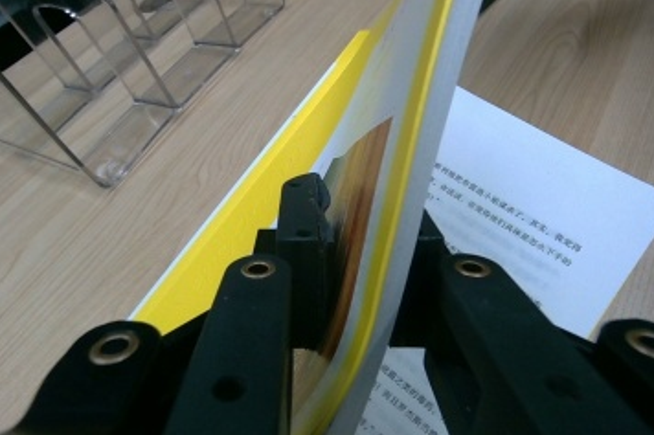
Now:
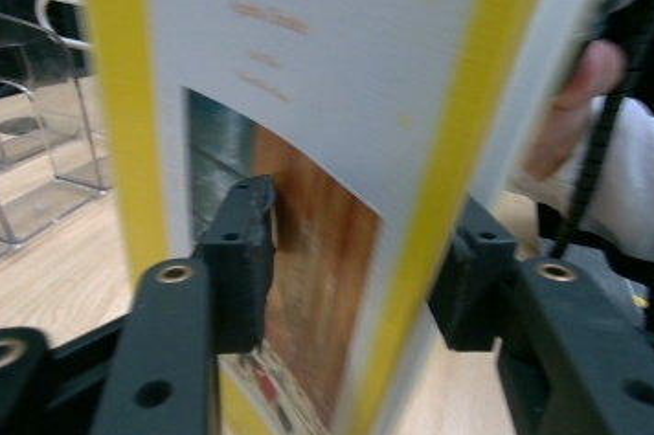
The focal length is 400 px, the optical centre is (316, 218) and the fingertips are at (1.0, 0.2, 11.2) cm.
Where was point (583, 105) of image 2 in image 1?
out of view
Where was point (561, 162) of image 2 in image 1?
out of view
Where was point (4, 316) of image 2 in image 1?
[183, 168]
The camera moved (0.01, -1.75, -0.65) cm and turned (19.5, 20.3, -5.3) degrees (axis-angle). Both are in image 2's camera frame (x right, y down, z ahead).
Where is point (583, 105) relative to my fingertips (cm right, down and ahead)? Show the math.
In image 1: out of view, so can't triangulate
Estimated depth ≈ 23.5 cm
Right of the camera ≈ 15.9 cm
Down from the camera ≈ -6.7 cm
From the fingertips = (right, down, depth) - fingertips = (15.9, -6.7, 23.5) - (1.0, 0.2, 11.2) = (14.9, -6.9, 12.3) cm
Would closing now pinch that exact spot? no
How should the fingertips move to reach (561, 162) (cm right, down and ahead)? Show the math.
In image 1: out of view, so can't triangulate
Estimated depth ≈ 28.2 cm
Right of the camera = (x - centre x) × depth / focal length = (561 - 316) × 28.2 / 400 = 17.3 cm
Down from the camera = (y - centre y) × depth / focal length = (162 - 218) × 28.2 / 400 = -3.9 cm
From the fingertips = (right, down, depth) - fingertips = (17.3, -3.9, 28.2) - (1.0, 0.2, 11.2) = (16.3, -4.1, 17.0) cm
Would closing now pinch that exact spot? no
